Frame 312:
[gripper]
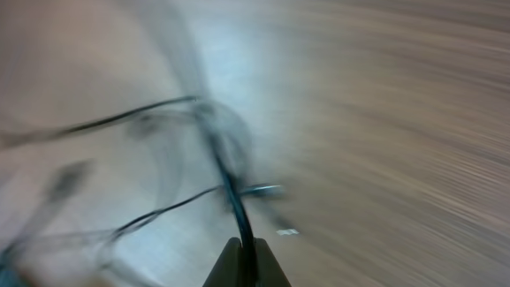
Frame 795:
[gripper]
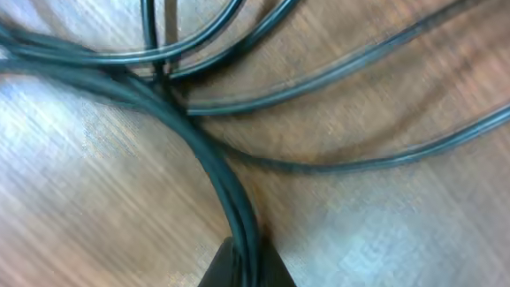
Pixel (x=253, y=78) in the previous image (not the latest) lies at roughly 325 millimeters from the camera.
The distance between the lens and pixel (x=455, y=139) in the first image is 245 millimeters.
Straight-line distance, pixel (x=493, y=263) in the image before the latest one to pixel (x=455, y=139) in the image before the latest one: 101 millimeters.
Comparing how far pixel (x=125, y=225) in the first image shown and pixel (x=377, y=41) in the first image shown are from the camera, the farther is pixel (x=125, y=225) in the first image shown.
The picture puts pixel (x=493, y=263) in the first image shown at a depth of 226 millimeters.
